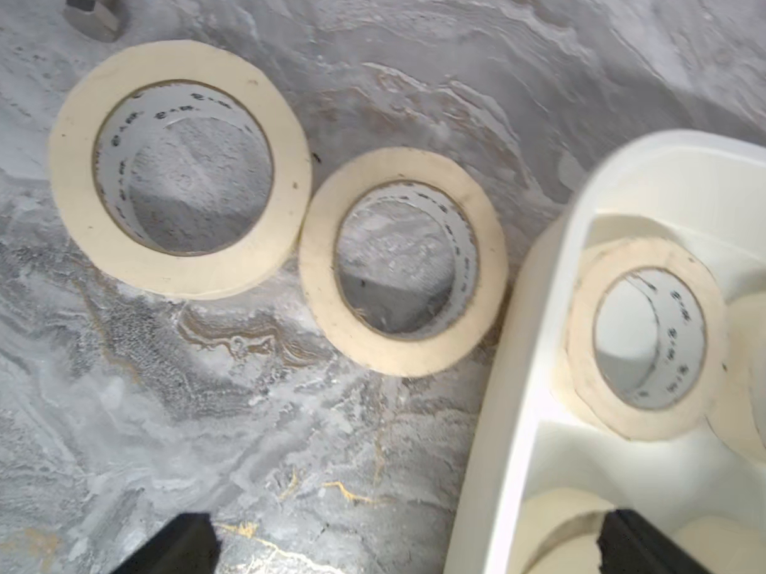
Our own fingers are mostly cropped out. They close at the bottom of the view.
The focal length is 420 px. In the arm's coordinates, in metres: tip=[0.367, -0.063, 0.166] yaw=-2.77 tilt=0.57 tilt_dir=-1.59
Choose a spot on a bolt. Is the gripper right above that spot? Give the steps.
Bolt: pixel (92, 17)
Spot straight below the gripper: (345, 409)
Gap right in the picture ≈ -0.128 m
Gap up in the picture ≈ 0.192 m
Picture right, in the arm's axes = (cos(yaw), sin(yaw)) = (cos(-2.77), sin(-2.77)) = (-0.932, -0.363)
Picture up, in the arm's axes = (-sin(yaw), cos(yaw)) = (0.363, -0.932)
Move = gap right × picture right + gap up × picture up = -0.128 × (-0.932, -0.363) + 0.192 × (0.363, -0.932) = (0.189, -0.132) m
Target = tip + move = (0.367, -0.063) + (0.189, -0.132) = (0.556, -0.195) m
Length of the move = √(0.189² + (-0.132)²) = 0.231 m
Lined up (within 0.02 m)? 0.231 ≥ 0.02, so no
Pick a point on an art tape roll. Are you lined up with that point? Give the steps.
Art tape roll: pixel (163, 82)
Spot straight below the gripper: (345, 409)
Gap right in the picture ≈ -0.091 m
Gap up in the picture ≈ 0.156 m
Picture right, in the arm's axes = (cos(yaw), sin(yaw)) = (cos(-2.77), sin(-2.77)) = (-0.932, -0.363)
Picture up, in the arm's axes = (-sin(yaw), cos(yaw)) = (0.363, -0.932)
Move = gap right × picture right + gap up × picture up = -0.091 × (-0.932, -0.363) + 0.156 × (0.363, -0.932) = (0.141, -0.112) m
Target = tip + move = (0.367, -0.063) + (0.141, -0.112) = (0.508, -0.175) m
Length of the move = √(0.141² + (-0.112)²) = 0.180 m
Lined up (within 0.02 m)? 0.180 ≥ 0.02, so no
